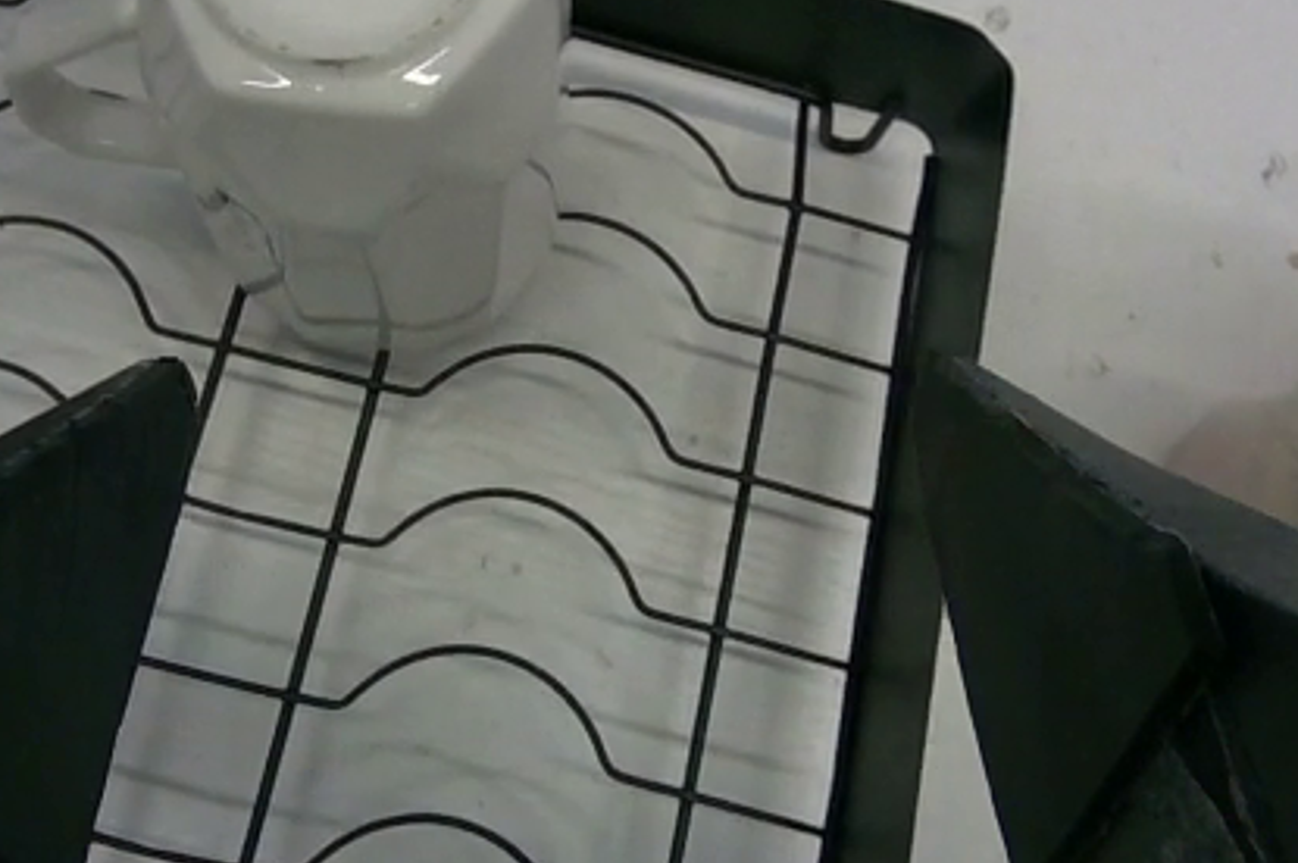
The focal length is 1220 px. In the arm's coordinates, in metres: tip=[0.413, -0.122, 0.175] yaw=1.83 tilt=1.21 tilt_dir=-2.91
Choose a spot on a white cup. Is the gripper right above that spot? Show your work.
White cup: pixel (342, 57)
Spot straight below the gripper: (513, 588)
Error right in the image ≈ -0.031 m
Error up in the image ≈ 0.063 m
Image right, in the arm's axes = (cos(yaw), sin(yaw)) = (cos(1.83), sin(1.83)) = (-0.256, 0.967)
Image up, in the arm's axes = (-sin(yaw), cos(yaw)) = (-0.967, -0.256)
Move = error right * image right + error up * image up = -0.031 * (-0.256, 0.967) + 0.063 * (-0.967, -0.256) = (-0.053, -0.046) m
Goal = tip + move = (0.413, -0.122) + (-0.053, -0.046) = (0.360, -0.168) m
Length of the move = sqrt((-0.053)^2 + (-0.046)^2) = 0.070 m
Lined up (within 0.02 m)? 0.070 >= 0.02, so no
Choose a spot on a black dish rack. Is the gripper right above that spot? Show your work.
Black dish rack: pixel (952, 276)
Spot straight below the gripper: (513, 588)
Error right in the image ≈ 0.098 m
Error up in the image ≈ 0.066 m
Image right, in the arm's axes = (cos(yaw), sin(yaw)) = (cos(1.83), sin(1.83)) = (-0.256, 0.967)
Image up, in the arm's axes = (-sin(yaw), cos(yaw)) = (-0.967, -0.256)
Move = error right * image right + error up * image up = 0.098 * (-0.256, 0.967) + 0.066 * (-0.967, -0.256) = (-0.089, 0.078) m
Goal = tip + move = (0.413, -0.122) + (-0.089, 0.078) = (0.324, -0.044) m
Length of the move = sqrt((-0.089)^2 + 0.078^2) = 0.118 m
Lined up (within 0.02 m)? 0.118 >= 0.02, so no
